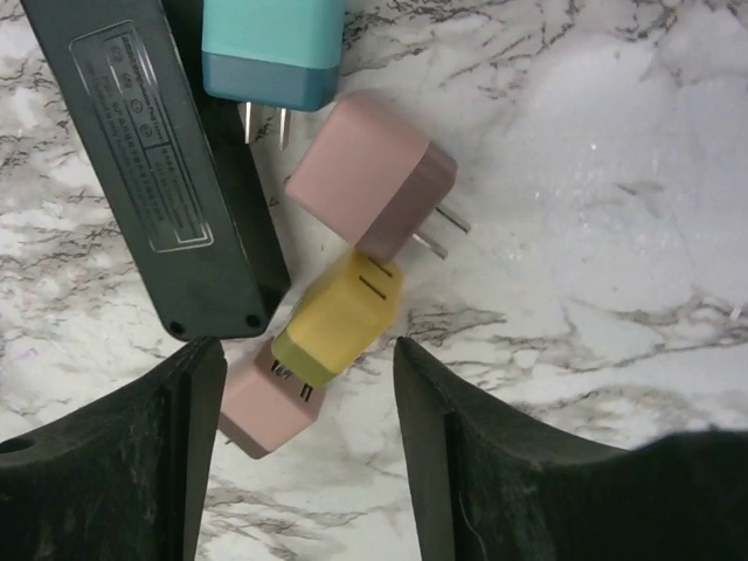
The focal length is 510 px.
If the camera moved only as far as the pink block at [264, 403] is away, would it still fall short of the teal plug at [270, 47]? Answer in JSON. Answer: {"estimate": "no"}
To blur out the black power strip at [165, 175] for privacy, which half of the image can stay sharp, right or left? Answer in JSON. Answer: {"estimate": "right"}
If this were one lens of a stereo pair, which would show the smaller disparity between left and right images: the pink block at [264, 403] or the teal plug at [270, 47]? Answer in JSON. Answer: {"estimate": "the pink block"}
